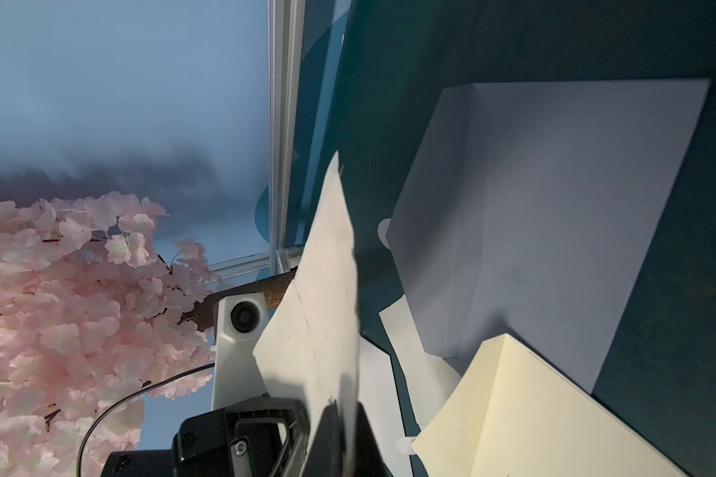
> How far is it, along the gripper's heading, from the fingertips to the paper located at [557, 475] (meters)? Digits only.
0.055
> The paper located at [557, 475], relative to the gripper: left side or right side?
right
